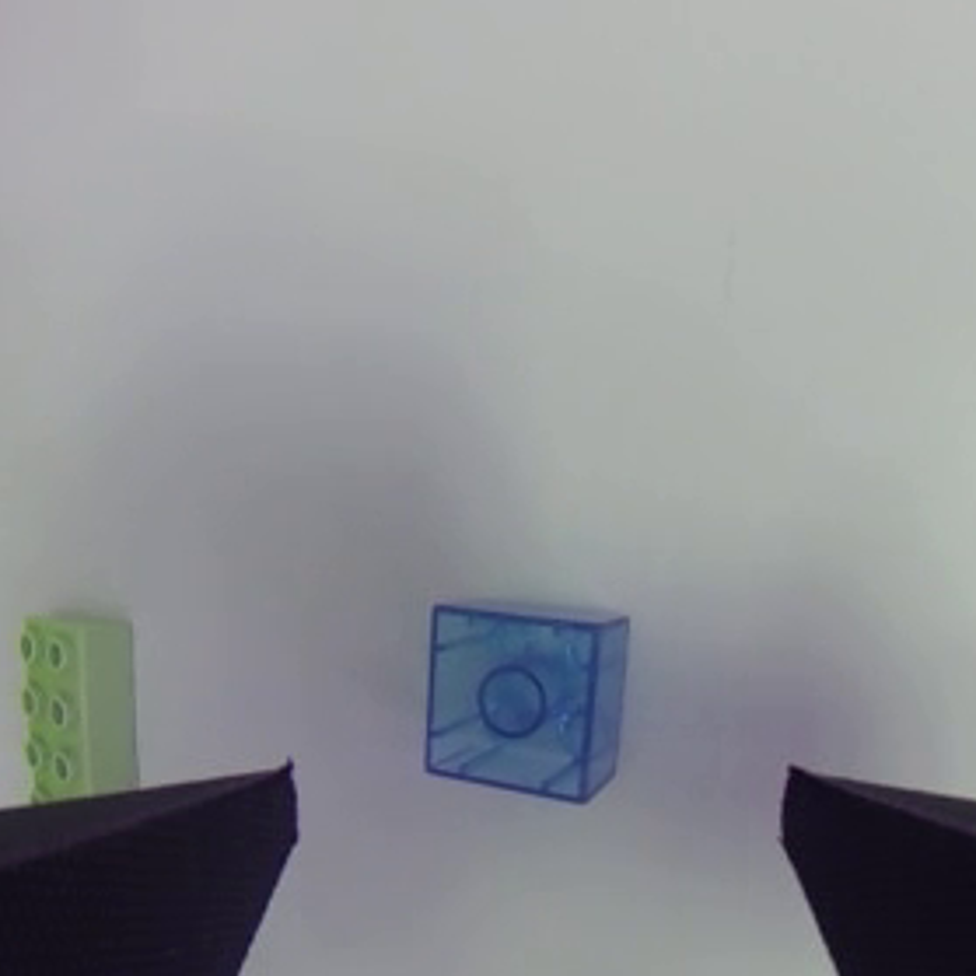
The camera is fourteen centimetres above the table.
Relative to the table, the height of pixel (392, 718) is zero centimetres.
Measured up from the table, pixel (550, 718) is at two centimetres.
